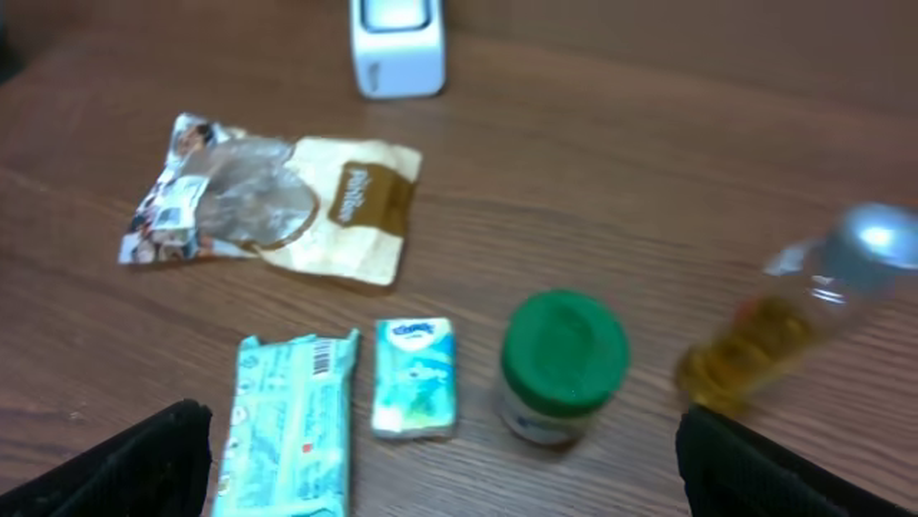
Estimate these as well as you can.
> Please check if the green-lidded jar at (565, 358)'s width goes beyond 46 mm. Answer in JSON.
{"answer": true}
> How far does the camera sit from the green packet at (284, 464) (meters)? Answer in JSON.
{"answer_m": 0.267}
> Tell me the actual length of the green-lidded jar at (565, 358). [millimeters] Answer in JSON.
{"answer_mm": 91}
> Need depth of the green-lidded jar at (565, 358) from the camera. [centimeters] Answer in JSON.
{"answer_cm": 24.1}
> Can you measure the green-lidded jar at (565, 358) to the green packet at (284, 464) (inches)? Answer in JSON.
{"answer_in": 6.8}
